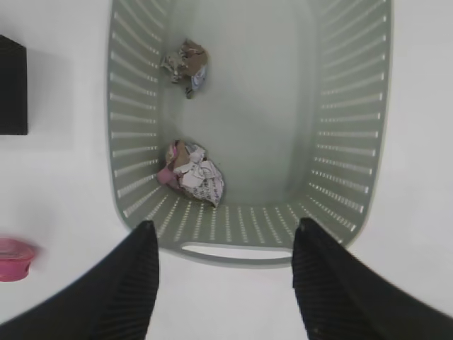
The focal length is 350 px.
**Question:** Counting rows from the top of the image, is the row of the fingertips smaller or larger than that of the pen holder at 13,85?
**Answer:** The row number is larger for the fingertips.

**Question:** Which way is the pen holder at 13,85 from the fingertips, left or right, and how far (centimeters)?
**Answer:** Roughly 15.3 cm to the left.

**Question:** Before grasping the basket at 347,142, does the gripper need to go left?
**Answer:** no

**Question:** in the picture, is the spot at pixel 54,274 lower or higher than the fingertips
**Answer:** In the picture, the spot at pixel 54,274 appears lower than the fingertips.

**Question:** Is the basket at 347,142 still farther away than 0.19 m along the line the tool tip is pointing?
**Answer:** no

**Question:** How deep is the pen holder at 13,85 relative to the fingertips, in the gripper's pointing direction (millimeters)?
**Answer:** 163 mm ahead.

